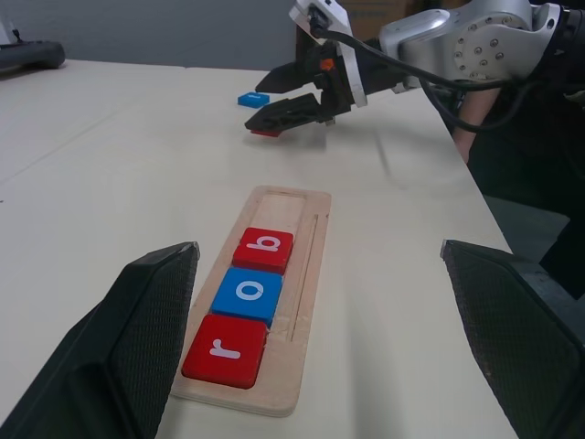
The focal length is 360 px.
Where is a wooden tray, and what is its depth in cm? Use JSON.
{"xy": [297, 212], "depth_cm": 24.0}
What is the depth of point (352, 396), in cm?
14.5
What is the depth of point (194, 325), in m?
0.163
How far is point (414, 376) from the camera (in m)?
0.153
